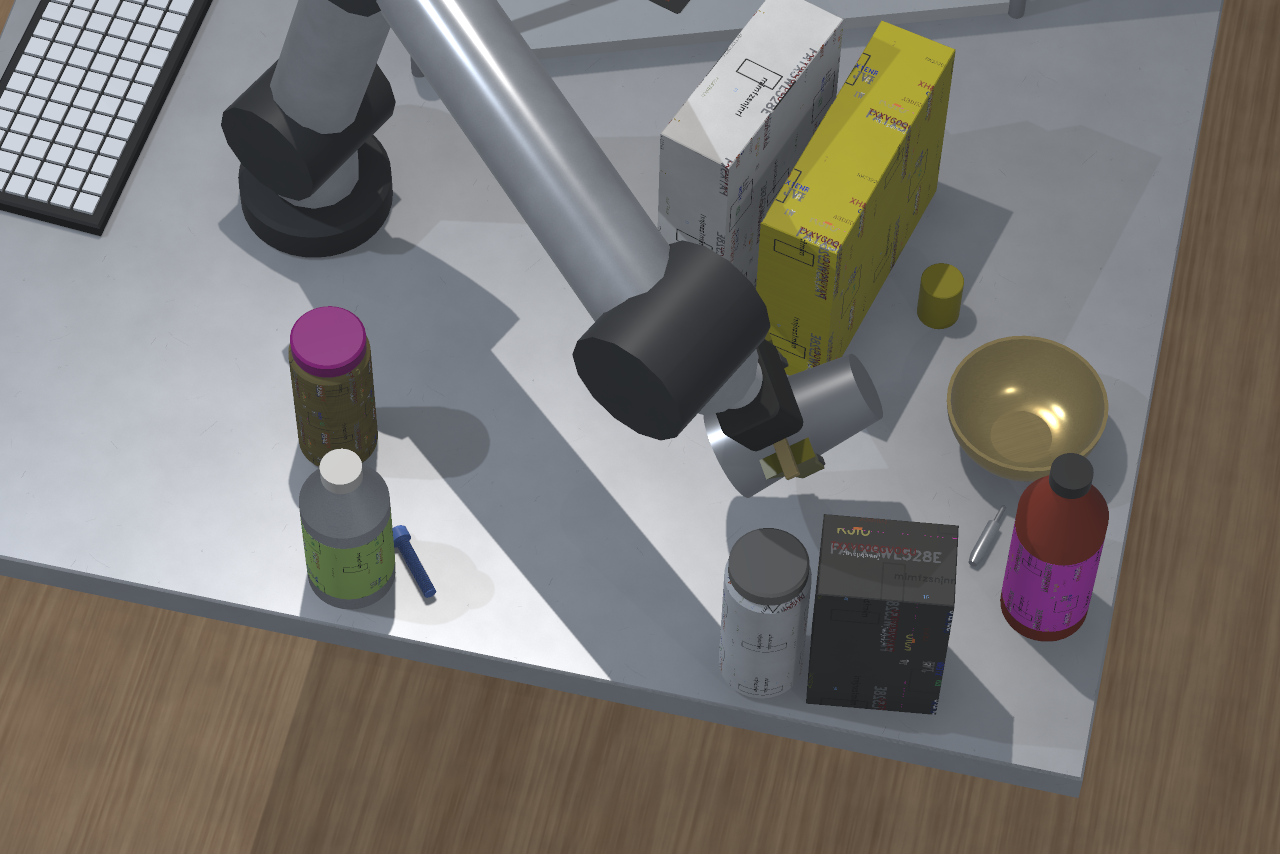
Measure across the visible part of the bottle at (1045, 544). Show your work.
Real span ~ 6.4 cm
Edge pixels: (1011, 538), (1100, 555)
Span in pixels = sqrt((1100 - 1011)**2 + (555 - 538)**2) = 91 px
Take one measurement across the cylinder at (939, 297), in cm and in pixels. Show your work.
Real span ~ 5.2 cm
Edge pixels: (935, 328), (945, 263)
Span in pixels = sqrt((945 - 935)**2 + (328 - 263)**2) = 66 px
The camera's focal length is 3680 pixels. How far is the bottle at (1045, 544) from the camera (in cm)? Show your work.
Depth = focal length * real span / span in pixels = 3680 * 6.4 / 91 = 258.8 cm
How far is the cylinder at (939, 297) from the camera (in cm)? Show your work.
Depth = focal length * real span / span in pixels = 3680 * 5.2 / 66 = 289.9 cm
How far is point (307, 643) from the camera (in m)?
3.732
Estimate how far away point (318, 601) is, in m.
2.712
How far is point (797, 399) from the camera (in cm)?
264.2
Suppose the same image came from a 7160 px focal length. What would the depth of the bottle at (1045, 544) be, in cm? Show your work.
Depth = focal length * real span / span in pixels = 7160 * 6.4 / 91 = 503.6 cm
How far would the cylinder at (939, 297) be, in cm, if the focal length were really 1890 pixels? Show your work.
Depth = focal length * real span / span in pixels = 1890 * 5.2 / 66 = 148.9 cm
